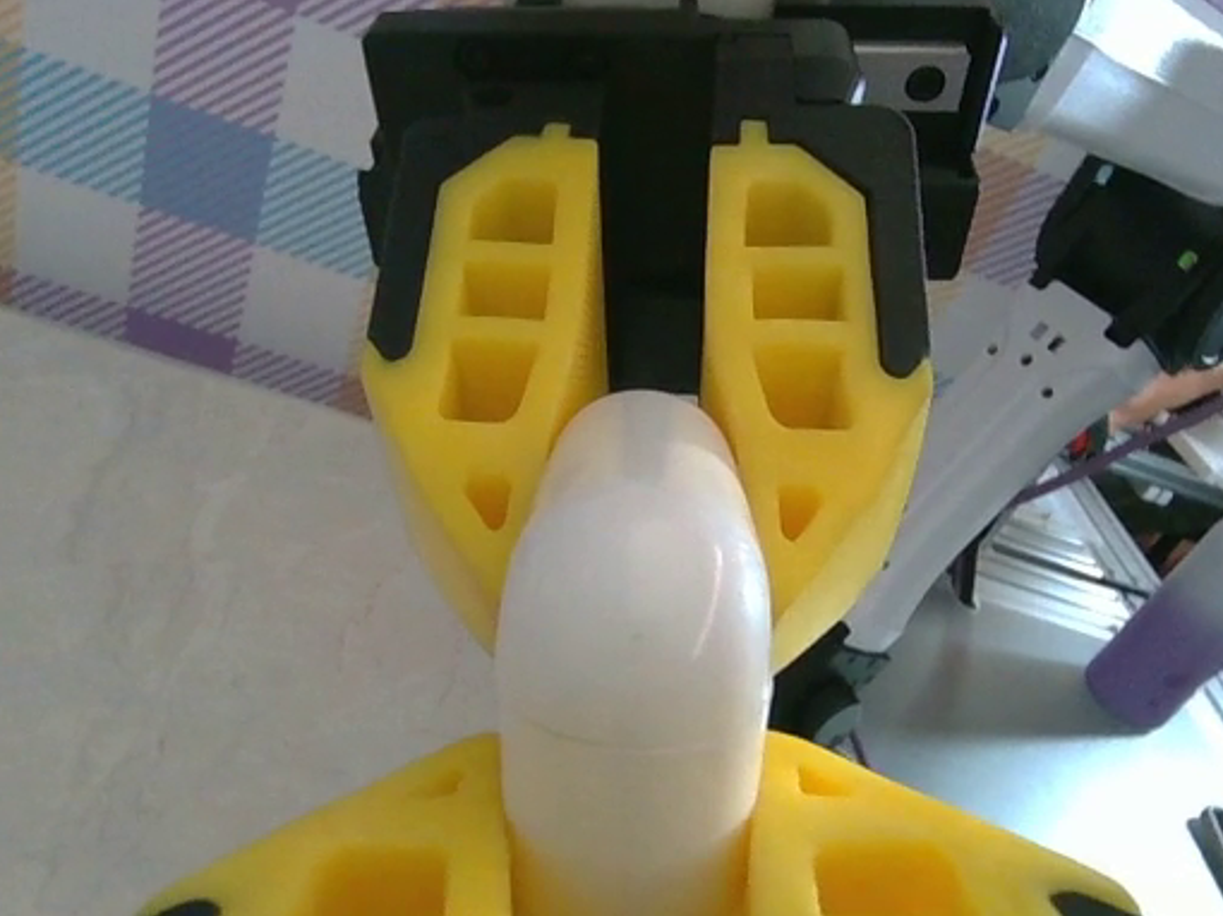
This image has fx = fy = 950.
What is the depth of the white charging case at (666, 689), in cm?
6.6
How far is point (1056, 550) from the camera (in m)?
0.97
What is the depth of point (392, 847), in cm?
6.8
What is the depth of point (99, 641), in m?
0.48
